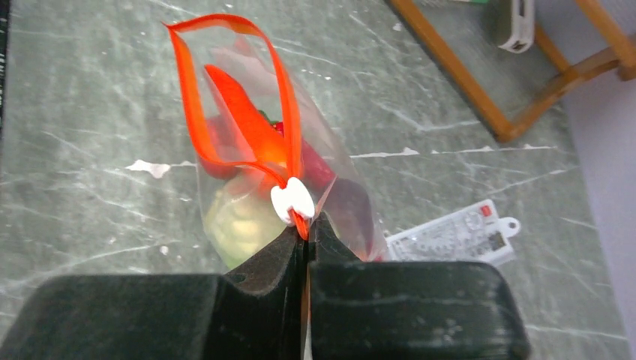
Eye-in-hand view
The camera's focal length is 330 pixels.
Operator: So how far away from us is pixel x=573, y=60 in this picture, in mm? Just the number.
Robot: 478
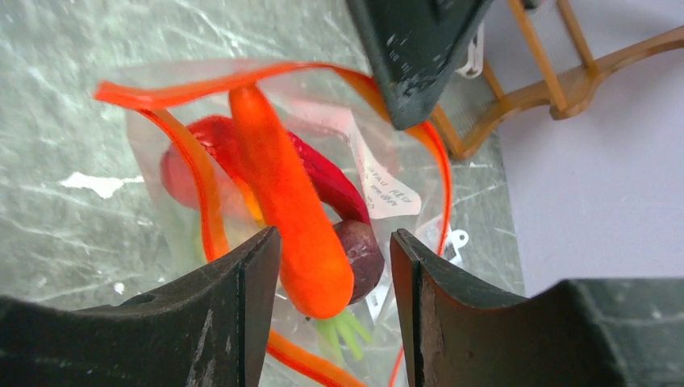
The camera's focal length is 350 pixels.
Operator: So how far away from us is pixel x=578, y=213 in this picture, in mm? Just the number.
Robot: 525
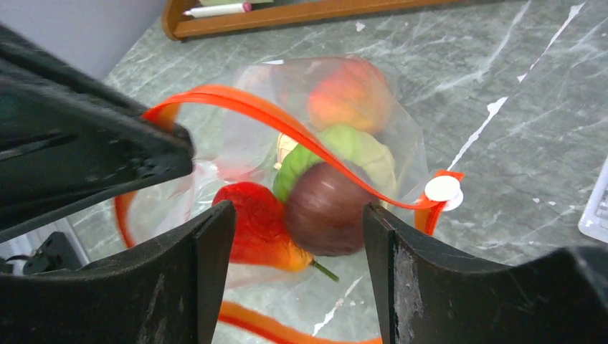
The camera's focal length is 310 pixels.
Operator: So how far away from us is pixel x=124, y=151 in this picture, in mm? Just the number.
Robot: 99
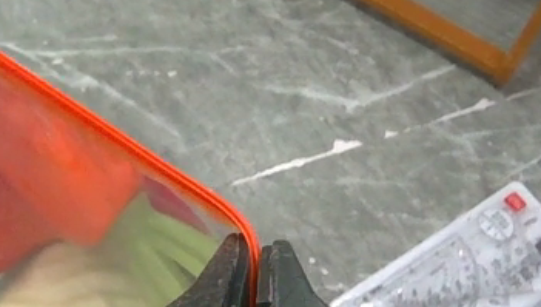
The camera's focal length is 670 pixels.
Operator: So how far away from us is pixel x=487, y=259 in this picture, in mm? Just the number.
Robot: 438
